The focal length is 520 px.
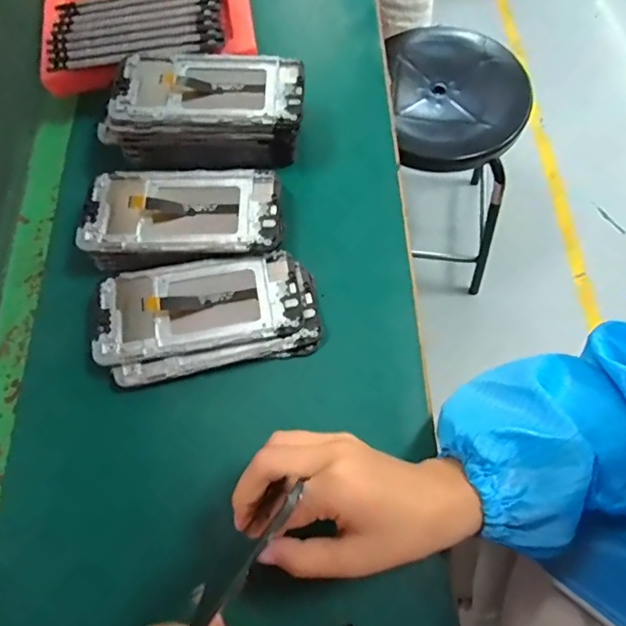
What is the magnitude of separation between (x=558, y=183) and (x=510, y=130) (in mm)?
479

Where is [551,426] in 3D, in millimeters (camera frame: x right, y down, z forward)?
(144, 69, 312)

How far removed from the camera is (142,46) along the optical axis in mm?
461

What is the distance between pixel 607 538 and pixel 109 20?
0.581 meters

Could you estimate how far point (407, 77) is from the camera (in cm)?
91.7

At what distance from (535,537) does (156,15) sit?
51.8 cm

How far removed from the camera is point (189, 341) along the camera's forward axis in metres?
0.389

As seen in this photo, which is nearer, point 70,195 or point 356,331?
point 70,195

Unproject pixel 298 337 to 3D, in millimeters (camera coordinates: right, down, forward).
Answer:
(-11, 18, 393)

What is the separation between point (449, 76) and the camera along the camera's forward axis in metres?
0.936

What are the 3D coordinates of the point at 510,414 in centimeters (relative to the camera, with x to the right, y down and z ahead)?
(12.4, 6.3, 32.3)

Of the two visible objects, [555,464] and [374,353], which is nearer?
[555,464]

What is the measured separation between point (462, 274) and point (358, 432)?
32.19 inches

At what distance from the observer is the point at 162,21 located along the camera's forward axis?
0.472 meters

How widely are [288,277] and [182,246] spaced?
0.086 meters

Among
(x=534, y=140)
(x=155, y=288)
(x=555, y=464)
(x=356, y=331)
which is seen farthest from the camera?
(x=534, y=140)

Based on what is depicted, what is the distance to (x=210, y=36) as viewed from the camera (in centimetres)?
46.5

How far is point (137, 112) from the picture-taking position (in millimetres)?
423

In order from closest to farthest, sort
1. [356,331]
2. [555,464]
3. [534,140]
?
1. [555,464]
2. [356,331]
3. [534,140]

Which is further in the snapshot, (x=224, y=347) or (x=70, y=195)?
(x=70, y=195)

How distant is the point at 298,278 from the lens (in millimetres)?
412

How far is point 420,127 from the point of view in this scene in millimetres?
888

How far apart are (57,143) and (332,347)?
0.341m
